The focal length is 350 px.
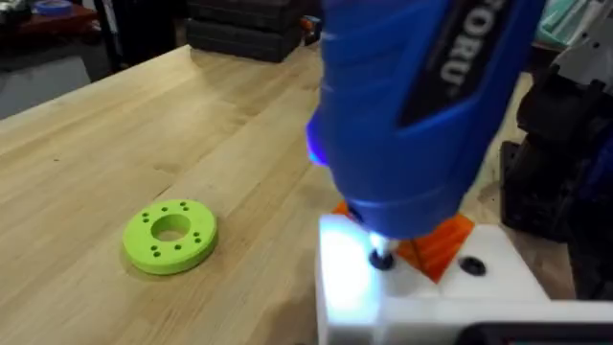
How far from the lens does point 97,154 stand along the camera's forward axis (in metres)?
0.472

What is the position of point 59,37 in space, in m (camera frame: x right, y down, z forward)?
(-0.936, -0.530, 1.337)

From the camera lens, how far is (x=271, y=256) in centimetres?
35.6

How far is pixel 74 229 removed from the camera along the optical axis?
0.366 m

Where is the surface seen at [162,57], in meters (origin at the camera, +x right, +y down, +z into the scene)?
(-0.308, -0.257, 0.759)

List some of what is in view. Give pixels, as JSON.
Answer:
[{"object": "holder", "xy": [422, 297]}]

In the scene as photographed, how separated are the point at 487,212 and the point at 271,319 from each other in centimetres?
29.7

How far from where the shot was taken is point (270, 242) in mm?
370

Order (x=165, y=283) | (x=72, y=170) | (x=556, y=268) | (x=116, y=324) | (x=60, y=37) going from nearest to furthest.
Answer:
(x=116, y=324), (x=165, y=283), (x=556, y=268), (x=72, y=170), (x=60, y=37)

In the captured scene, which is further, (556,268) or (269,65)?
(269,65)

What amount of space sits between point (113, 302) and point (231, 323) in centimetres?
10.6

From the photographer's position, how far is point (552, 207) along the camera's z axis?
41.1 cm

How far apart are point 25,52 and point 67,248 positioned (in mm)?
1314

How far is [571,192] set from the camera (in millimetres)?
392

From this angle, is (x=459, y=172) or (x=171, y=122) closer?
(x=459, y=172)

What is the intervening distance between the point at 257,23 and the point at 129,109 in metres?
0.333

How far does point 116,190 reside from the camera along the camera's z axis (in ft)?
1.375

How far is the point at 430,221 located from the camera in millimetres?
118
